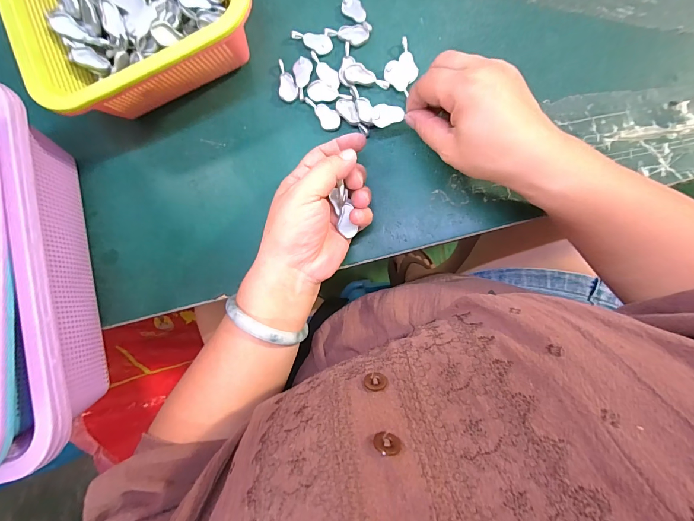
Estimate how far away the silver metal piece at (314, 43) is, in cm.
31.6
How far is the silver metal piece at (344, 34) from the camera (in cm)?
31.2
